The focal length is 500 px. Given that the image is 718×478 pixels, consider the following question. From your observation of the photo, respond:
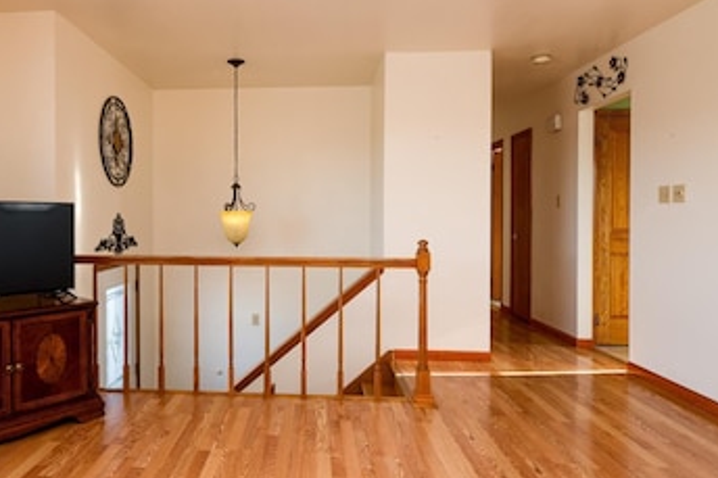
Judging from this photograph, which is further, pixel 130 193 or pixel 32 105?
pixel 130 193

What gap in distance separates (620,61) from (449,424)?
3.04 metres

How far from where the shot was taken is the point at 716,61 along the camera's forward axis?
3.36 metres

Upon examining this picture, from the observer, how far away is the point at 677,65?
3668mm

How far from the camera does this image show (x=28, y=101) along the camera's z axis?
2.84 m

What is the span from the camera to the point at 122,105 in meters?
4.03

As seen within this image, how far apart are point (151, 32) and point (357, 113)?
2.40 metres

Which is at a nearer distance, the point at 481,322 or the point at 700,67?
the point at 700,67

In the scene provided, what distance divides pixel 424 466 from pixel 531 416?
0.99m

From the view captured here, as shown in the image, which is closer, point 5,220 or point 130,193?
point 5,220

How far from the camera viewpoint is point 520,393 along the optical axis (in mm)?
3568

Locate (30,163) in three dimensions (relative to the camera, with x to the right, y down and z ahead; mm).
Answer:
(-2120, -483, 2866)

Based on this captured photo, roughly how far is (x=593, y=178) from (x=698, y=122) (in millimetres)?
1349

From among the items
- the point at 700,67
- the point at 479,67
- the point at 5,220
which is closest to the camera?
the point at 5,220

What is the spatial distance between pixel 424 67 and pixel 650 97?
152 centimetres

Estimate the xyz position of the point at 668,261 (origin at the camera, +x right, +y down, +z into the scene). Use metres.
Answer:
(1.95, 0.14, 3.80)

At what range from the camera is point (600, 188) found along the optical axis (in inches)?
194

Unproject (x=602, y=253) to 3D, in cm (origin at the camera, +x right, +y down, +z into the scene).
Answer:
(204, 11, 496)

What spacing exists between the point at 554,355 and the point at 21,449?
13.0ft

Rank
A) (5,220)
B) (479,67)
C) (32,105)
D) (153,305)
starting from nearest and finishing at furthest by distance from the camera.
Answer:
(5,220), (32,105), (479,67), (153,305)

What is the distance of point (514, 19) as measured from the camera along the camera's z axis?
3485 mm

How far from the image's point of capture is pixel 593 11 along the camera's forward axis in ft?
11.2

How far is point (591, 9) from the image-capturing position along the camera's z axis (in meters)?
3.39
